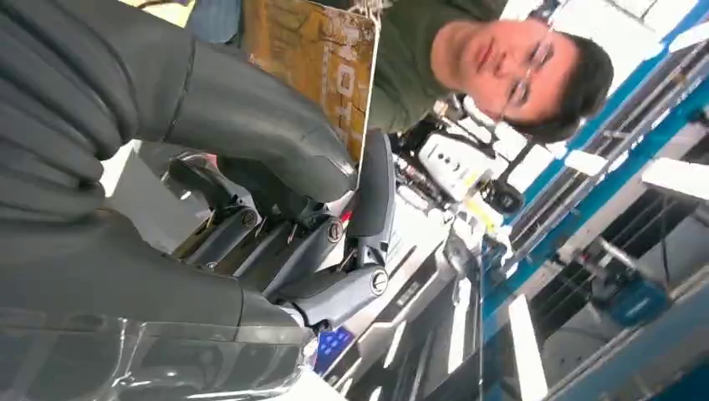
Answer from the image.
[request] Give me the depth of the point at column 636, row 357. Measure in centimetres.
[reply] 193.9
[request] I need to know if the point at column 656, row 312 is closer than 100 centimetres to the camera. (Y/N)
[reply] N
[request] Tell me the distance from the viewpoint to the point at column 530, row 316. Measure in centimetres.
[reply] 310.6
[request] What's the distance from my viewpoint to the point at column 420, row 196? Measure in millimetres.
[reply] 2234
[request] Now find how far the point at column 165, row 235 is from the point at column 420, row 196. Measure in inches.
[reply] 55.8
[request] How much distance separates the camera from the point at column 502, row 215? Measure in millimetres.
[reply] 2157
